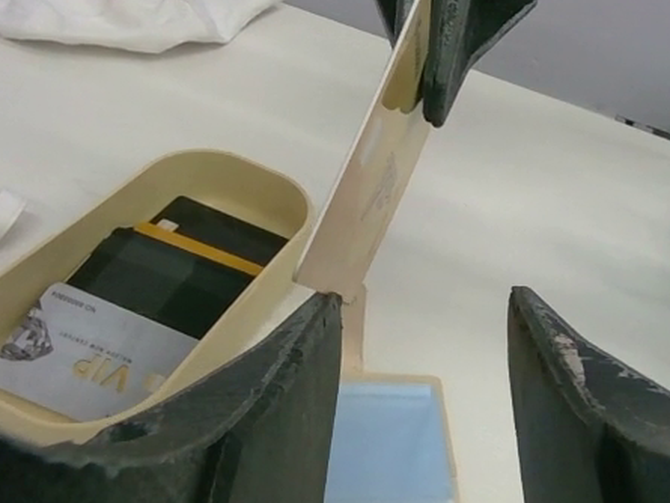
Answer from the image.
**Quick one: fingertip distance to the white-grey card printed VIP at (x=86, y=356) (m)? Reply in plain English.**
Measured at the fingertips, my distance to the white-grey card printed VIP at (x=86, y=356) is 0.227 m.

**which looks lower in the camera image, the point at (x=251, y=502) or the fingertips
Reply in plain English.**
In the camera image, the point at (x=251, y=502) appears lower than the fingertips.

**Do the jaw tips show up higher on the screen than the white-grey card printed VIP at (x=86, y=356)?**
Yes.

